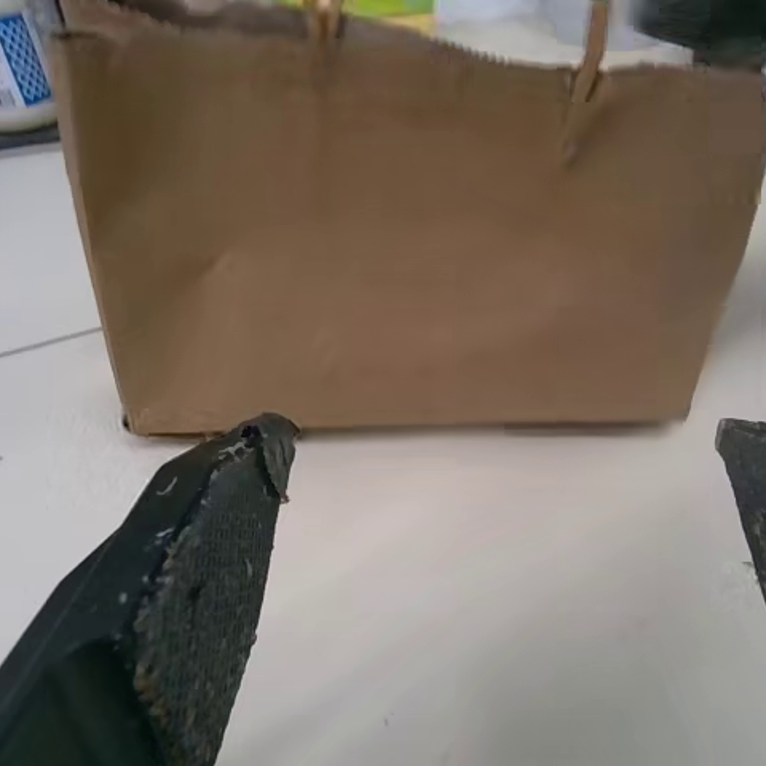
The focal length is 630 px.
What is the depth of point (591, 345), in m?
0.22
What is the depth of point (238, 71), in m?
0.15
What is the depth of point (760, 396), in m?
0.27
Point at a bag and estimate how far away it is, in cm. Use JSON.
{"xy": [353, 222], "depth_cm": 18.2}
